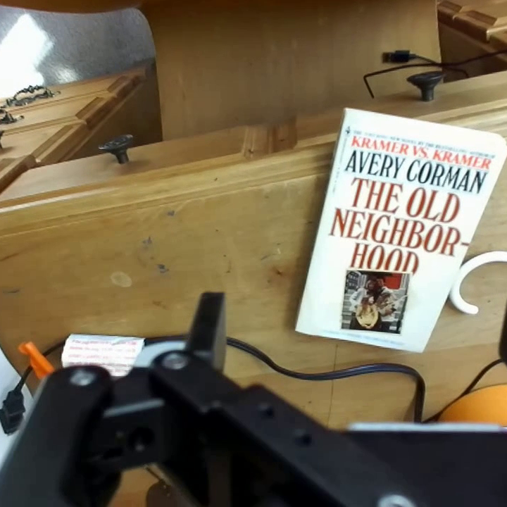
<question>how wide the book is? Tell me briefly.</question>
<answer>The real-world width of the book is close to 10.6 cm.</answer>
